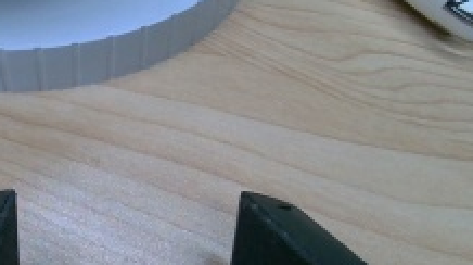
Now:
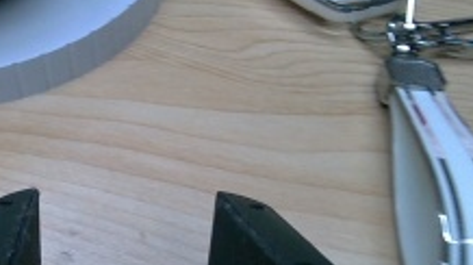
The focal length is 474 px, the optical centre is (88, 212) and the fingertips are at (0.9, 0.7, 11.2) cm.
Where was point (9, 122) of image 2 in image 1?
[58, 117]
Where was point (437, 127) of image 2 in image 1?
out of view
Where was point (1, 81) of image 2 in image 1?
[53, 63]
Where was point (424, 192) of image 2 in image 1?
out of view
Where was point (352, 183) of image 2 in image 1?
out of view
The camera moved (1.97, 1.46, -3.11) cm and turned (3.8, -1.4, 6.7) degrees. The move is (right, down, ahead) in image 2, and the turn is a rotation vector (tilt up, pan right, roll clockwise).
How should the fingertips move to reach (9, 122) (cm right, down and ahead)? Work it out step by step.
In image 1: (58, 117)
Lens distortion: small
Corrected for the turn = (58, 117) rotated by (-3.8, 1.4, -6.7) degrees = (61, 153)
Shift in x = 61 - 9 = 52 px
Pixels from centre = 61 - 88 = -27 px
Depth = (focal length * move right - pixels from centre * move ahead) / shift = (474 * 1.97 - (-27) * (-3.11)) / 52 = (933.78 - 83.97) / 52 = 849.81 / 52 = 16.3 cm
Right of the camera = (x - centre x) * depth / focal length = (9 - 88) * 16.3 / 474 = -2.7 cm
Down from the camera = (y - centre y) * depth / focal length = (122 - 212) * 16.3 / 474 = -3.1 cm
From the fingertips = (right, down, depth) - fingertips = (-2.7, -3.1, 16.3) - (0.9, 0.7, 11.2) = (-3.6, -3.8, 5.1) cm
Would the fingertips close on that exact spot? no
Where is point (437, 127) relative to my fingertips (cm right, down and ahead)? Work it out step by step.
In image 1: out of view, so can't triangulate
Depth by eye ~ 13.0 cm
Right of the camera = (x - centre x) * depth / focal length = (437 - 88) * 13.0 / 474 = 9.6 cm
Down from the camera = (y - centre y) * depth / focal length = (127 - 212) * 13.0 / 474 = -2.3 cm
From the fingertips = (right, down, depth) - fingertips = (9.6, -2.3, 13.0) - (0.9, 0.7, 11.2) = (8.7, -3.0, 1.8) cm
Would the fingertips close on that exact spot? no
